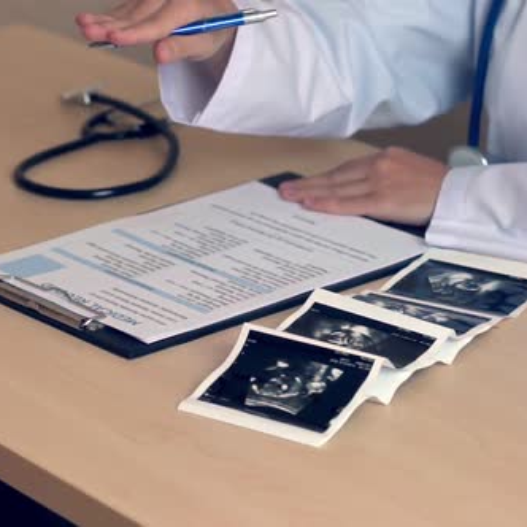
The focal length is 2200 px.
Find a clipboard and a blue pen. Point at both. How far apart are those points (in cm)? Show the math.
Clipboard: pixel (113, 335), depth: about 146.3 cm
Blue pen: pixel (210, 24), depth: about 165.0 cm
Offset in the image plane: about 23.9 cm
Depth offset = 165.0 - 146.3 = 18.7 cm
Straight-line distance = sqrt(offset in the image plane^2 + depth offset^2) = sqrt(23.9^2 + 18.7^2) = 30.3 cm
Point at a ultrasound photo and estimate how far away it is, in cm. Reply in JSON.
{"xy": [289, 381], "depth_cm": 140.0}
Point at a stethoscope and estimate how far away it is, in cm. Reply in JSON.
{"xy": [102, 135], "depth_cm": 181.4}
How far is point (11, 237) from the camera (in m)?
1.62
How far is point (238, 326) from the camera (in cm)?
148.3
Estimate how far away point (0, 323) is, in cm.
149.1
